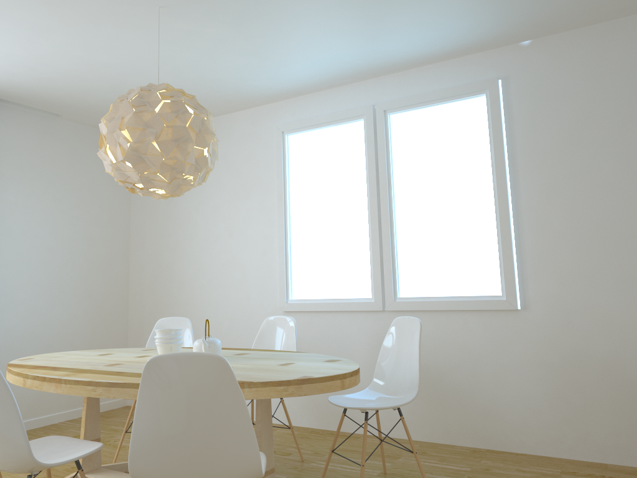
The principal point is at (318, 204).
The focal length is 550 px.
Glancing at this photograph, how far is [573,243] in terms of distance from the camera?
3476 millimetres

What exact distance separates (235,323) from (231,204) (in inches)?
41.5

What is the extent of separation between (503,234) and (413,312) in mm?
852

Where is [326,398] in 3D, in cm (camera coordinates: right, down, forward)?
(6, 150, 426)

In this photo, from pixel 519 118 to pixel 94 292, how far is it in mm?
4041

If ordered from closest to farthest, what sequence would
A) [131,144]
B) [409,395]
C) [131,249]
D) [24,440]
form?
[24,440] < [131,144] < [409,395] < [131,249]

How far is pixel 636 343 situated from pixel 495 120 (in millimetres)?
1633

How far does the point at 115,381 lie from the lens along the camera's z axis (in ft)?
7.46

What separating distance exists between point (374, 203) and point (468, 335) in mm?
1158

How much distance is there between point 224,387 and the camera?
67.2 inches

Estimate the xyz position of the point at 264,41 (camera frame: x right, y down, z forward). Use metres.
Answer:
(-0.36, -1.08, 3.64)

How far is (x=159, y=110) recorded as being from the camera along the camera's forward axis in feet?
9.13

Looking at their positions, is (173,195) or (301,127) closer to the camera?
(173,195)

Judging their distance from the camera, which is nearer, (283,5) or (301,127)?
(283,5)

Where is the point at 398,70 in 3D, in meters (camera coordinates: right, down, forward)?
(0.61, -1.02, 4.20)

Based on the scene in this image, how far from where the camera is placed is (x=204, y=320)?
16.4ft

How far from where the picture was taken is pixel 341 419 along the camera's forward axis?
302cm

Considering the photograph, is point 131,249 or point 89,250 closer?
point 89,250

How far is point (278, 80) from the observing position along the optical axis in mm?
4338

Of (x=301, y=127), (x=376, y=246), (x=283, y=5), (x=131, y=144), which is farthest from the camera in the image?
(x=301, y=127)

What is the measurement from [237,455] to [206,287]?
3.38 metres

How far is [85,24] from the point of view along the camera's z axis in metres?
3.33

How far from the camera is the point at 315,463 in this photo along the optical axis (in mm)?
3434
